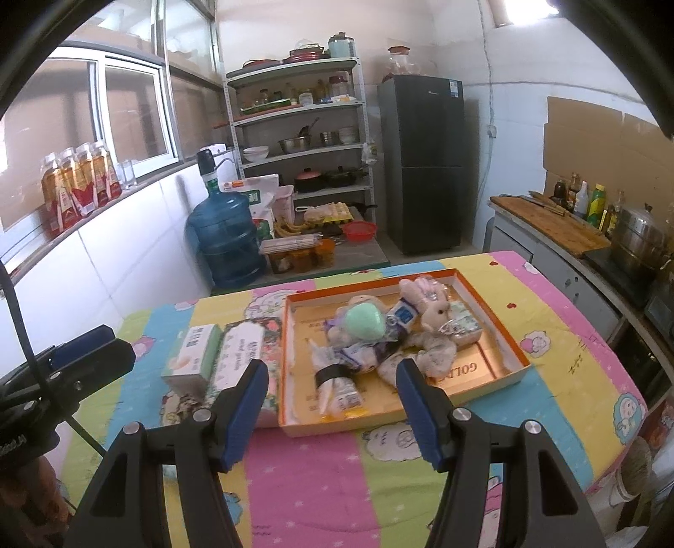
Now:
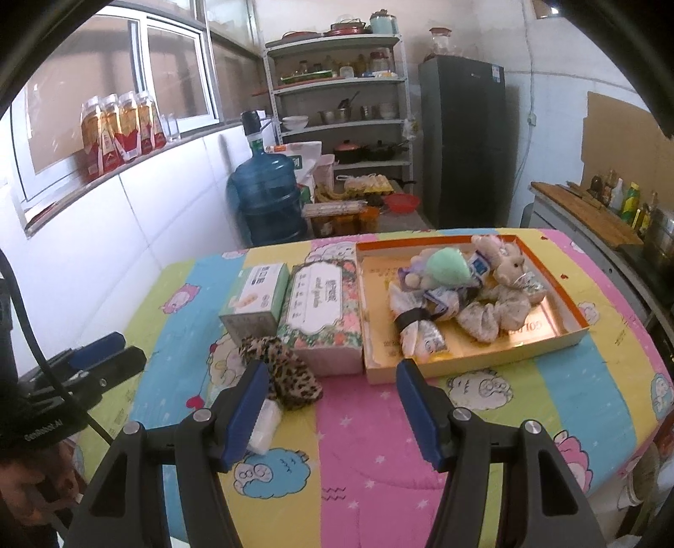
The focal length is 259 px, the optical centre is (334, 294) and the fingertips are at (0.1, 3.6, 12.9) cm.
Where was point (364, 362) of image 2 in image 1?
[278, 421]
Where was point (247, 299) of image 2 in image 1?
[182, 361]
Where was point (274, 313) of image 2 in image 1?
[203, 375]
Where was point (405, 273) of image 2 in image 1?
[329, 326]
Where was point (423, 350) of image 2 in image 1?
[336, 408]
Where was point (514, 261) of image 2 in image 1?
[439, 307]
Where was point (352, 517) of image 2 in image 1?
out of view
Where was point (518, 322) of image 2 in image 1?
[443, 371]
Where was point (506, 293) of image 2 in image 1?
[431, 340]
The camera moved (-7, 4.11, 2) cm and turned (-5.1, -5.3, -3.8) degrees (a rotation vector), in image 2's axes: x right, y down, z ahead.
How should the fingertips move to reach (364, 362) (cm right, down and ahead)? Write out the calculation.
Same point in image 1: (278, 421)
Lens distortion: too large to triangulate
Depth by eye ≈ 24.4 cm
Right of the camera ≈ 2.9 cm
Down from the camera ≈ 6.6 cm
From the fingertips = (right, down, depth) − fingertips = (2.9, 6.6, 24.4) − (0.1, 3.6, 12.9) = (2.8, 3.0, 11.5) cm
Would the fingertips close on that exact spot? no
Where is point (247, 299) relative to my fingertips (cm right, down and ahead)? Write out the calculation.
Same point in image 1: (182, 361)
Lens distortion: too large to triangulate
Depth by eye ≈ 27.8 cm
Right of the camera ≈ -9.6 cm
Down from the camera ≈ 0.5 cm
From the fingertips = (right, down, depth) − fingertips = (-9.6, 0.5, 27.8) − (0.1, 3.6, 12.9) = (-9.7, -3.1, 14.9) cm
Would the fingertips close on that exact spot? no
